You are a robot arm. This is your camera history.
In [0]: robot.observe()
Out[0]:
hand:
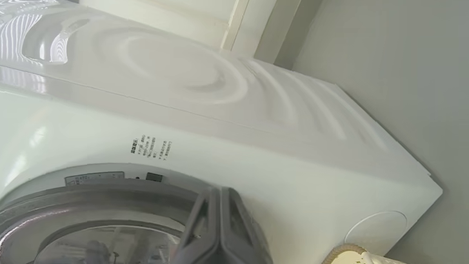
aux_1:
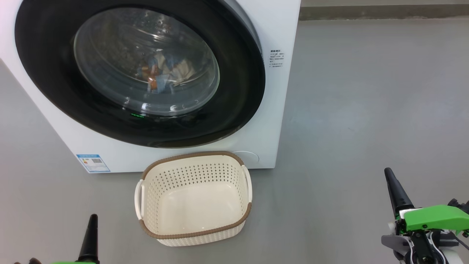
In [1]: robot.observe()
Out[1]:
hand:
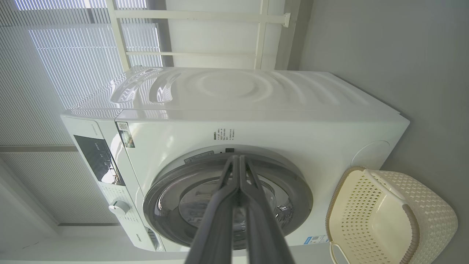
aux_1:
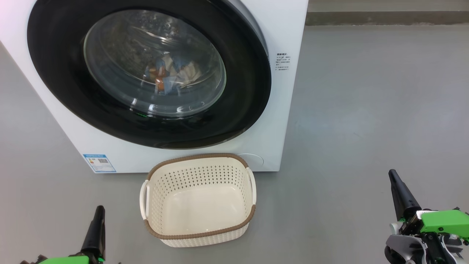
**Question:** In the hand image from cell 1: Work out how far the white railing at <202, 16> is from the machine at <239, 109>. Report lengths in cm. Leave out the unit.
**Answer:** 95.6

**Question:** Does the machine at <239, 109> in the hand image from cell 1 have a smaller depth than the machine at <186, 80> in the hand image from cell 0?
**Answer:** Yep.

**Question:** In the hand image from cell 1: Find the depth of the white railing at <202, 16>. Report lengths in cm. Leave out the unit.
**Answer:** 106.5

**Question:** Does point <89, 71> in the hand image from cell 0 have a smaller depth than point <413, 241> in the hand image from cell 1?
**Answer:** Nope.

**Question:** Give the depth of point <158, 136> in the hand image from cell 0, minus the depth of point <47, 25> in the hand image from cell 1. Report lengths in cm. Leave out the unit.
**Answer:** -73.5

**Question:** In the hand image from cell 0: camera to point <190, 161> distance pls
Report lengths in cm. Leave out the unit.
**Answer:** 41.1

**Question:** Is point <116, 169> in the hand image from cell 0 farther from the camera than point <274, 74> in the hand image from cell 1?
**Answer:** Nope.

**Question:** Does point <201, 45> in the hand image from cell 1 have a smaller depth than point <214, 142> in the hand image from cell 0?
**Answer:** Nope.

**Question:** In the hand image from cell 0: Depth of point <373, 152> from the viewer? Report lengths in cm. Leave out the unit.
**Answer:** 56.8

